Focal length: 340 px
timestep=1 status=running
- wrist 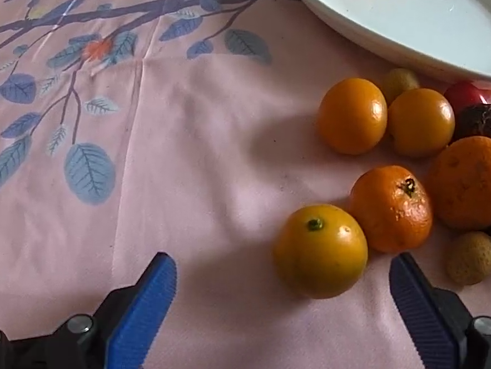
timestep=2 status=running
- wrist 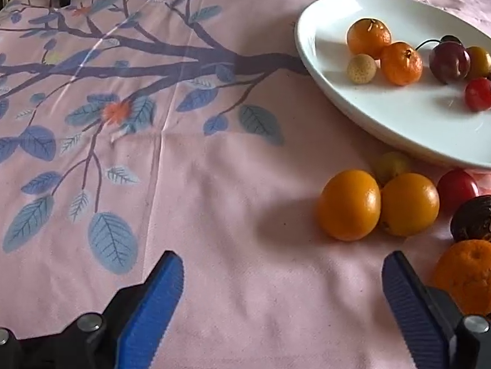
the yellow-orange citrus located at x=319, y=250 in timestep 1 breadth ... 3.4 centimetres
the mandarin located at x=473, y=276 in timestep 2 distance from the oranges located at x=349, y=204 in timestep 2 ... 7.5 centimetres
